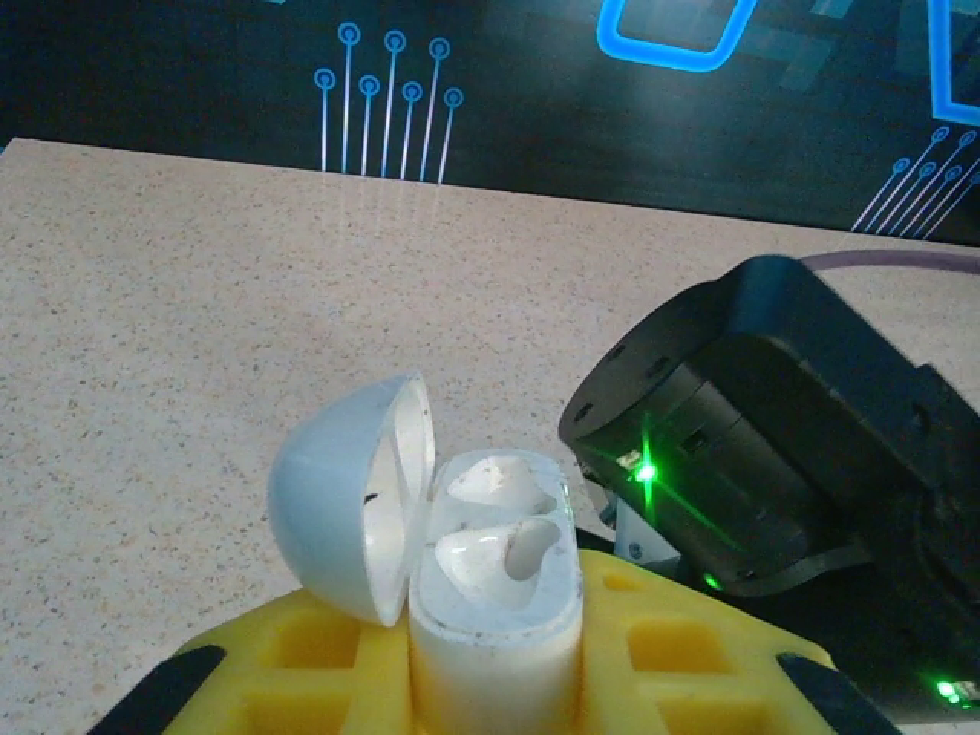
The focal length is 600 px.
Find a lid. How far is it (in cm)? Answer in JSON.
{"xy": [352, 473], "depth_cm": 6.4}
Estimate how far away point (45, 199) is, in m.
0.459
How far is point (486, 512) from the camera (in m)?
0.080
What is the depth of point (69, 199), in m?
0.465
